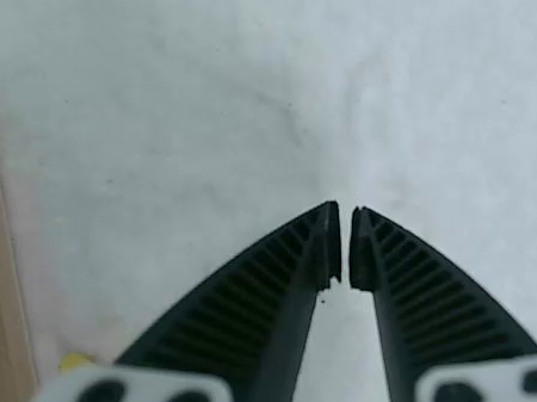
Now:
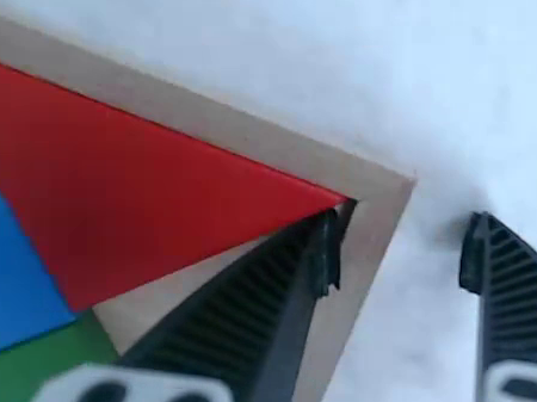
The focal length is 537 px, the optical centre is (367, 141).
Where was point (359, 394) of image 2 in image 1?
hidden
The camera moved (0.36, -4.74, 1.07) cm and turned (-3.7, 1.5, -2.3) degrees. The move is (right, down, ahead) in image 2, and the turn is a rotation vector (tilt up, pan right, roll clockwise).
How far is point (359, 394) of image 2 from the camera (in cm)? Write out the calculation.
In image 1: hidden, so can't triangulate
Estimated depth ≈ 15.5 cm
